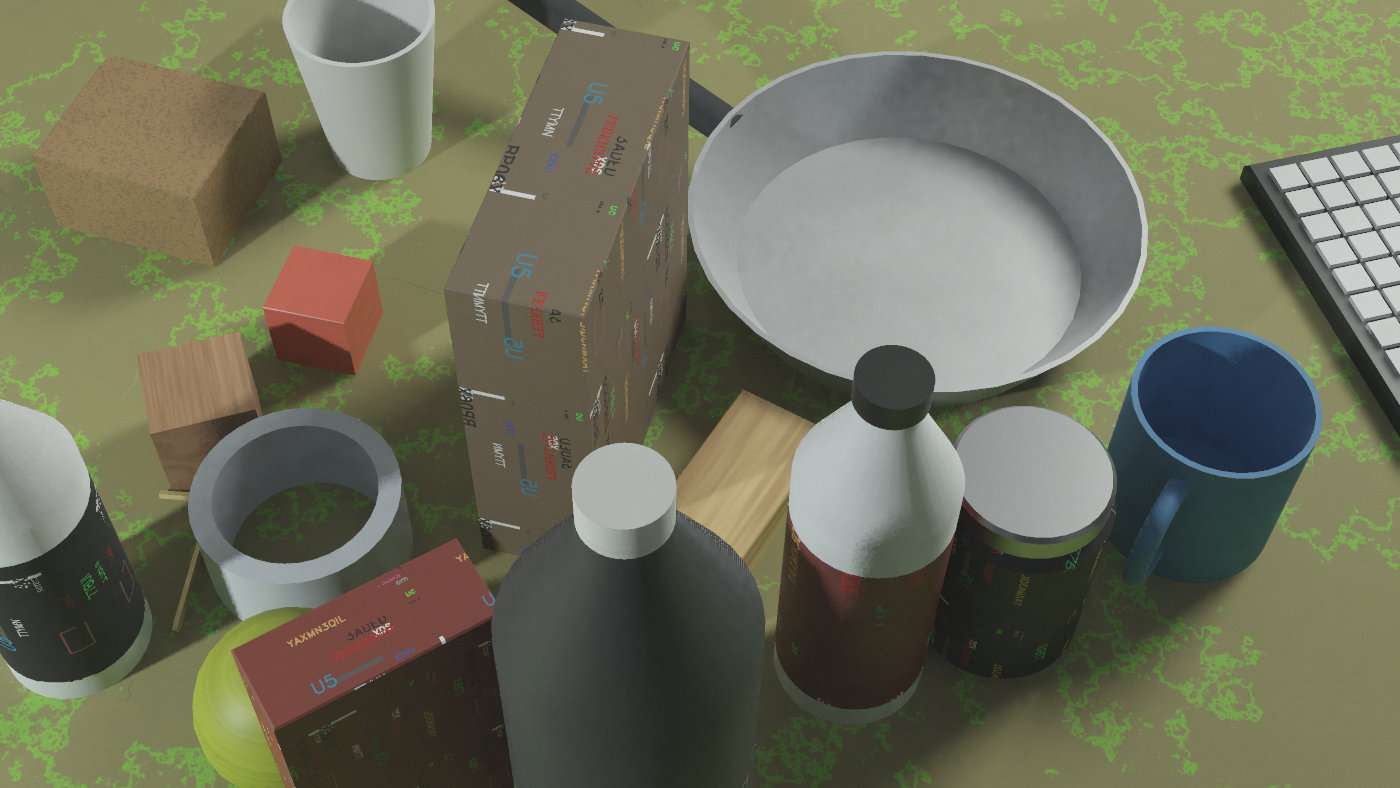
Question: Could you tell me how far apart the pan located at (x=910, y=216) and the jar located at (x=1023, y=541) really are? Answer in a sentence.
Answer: My estimate is 30.3 cm.

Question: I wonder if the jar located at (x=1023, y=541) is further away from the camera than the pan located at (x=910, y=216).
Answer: no

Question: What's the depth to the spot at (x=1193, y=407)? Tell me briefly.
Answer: Maybe 88.9 cm.

